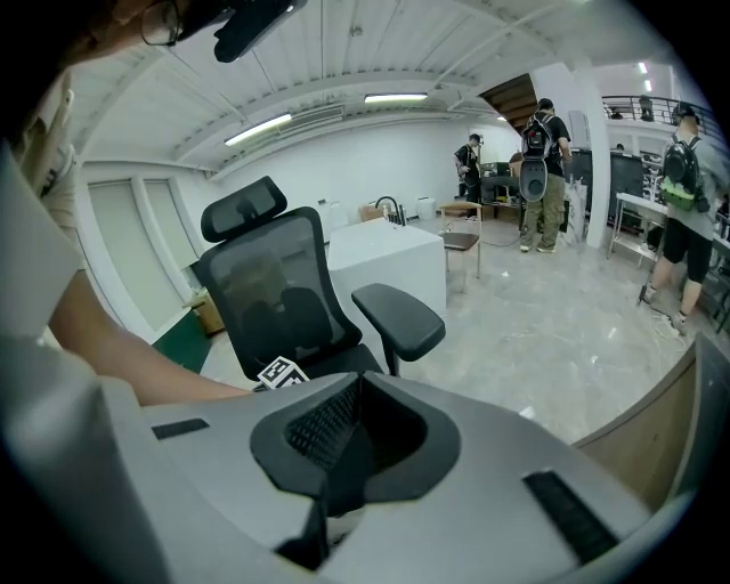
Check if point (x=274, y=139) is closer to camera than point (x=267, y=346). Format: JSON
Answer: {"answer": false}
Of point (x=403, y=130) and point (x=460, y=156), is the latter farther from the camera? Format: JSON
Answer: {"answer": false}
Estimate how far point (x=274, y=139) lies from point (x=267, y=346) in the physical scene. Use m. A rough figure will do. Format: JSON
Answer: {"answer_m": 4.2}
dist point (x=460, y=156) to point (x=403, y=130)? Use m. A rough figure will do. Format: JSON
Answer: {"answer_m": 1.8}
